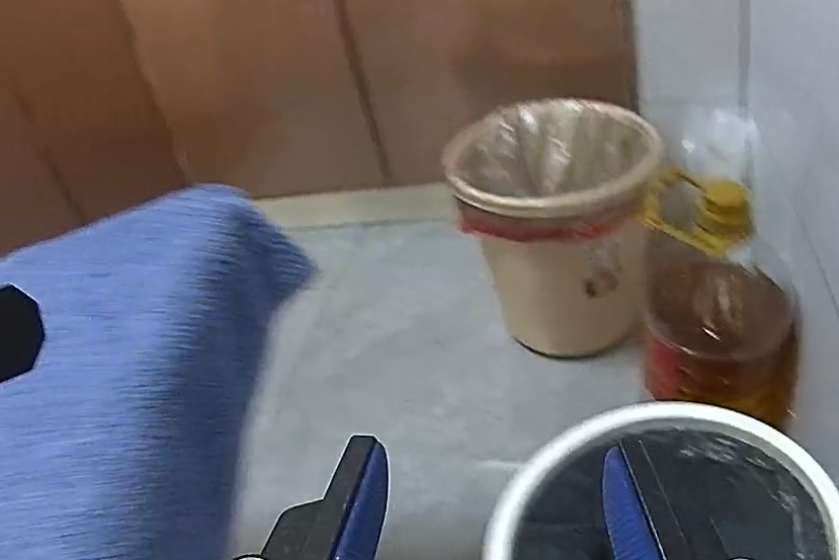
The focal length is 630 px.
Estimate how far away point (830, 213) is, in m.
0.47
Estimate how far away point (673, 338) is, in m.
0.58
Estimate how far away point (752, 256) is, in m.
0.55
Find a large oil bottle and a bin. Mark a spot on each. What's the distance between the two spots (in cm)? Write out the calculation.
Large oil bottle: at (725, 319), depth ~ 57.1 cm
Bin: at (551, 177), depth ~ 89.0 cm
Gap across the image ~ 23.7 cm
Depth gap = 89.0 - 57.1 = 31.9 cm
Total distance = sqrt(gap across the image**2 + depth gap**2) = sqrt(23.7**2 + 31.9**2) = 39.7 cm
